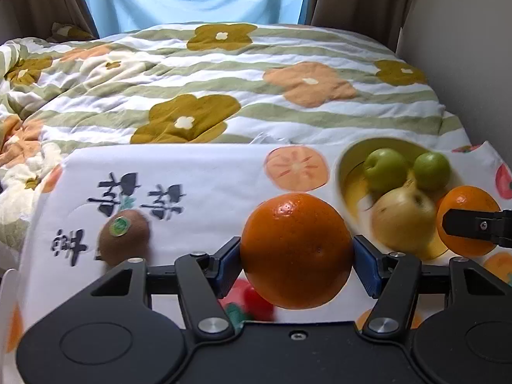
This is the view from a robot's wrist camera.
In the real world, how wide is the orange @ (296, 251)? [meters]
About 0.052 m
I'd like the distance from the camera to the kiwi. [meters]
About 0.238 m
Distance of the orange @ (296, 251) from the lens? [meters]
About 0.119 m
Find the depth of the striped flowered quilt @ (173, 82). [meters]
About 0.824 m
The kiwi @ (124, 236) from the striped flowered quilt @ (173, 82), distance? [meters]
About 0.725 m
